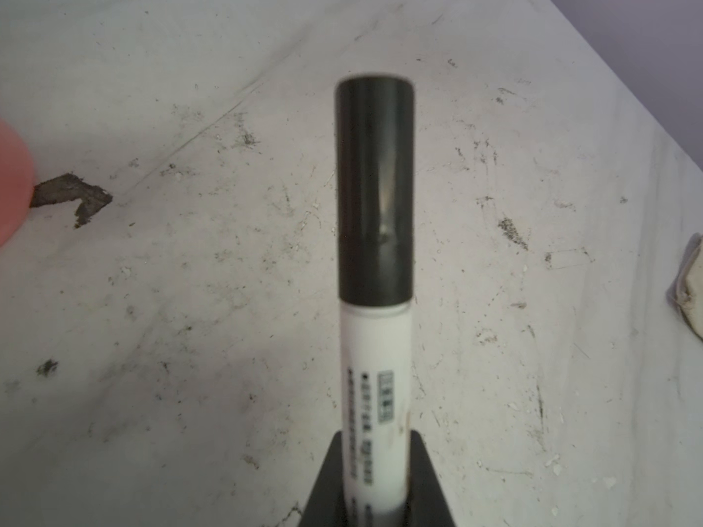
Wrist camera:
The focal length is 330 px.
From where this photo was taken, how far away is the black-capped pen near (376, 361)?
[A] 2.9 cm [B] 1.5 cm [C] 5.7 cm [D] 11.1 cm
C

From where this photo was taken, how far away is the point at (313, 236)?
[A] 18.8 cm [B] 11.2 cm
A

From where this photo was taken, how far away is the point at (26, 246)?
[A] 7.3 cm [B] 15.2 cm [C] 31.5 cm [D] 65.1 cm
B

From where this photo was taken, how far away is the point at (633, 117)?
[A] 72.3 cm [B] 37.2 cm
B

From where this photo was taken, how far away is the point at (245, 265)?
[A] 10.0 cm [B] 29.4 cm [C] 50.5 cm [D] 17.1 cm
D

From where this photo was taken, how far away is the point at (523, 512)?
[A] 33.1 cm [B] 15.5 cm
B

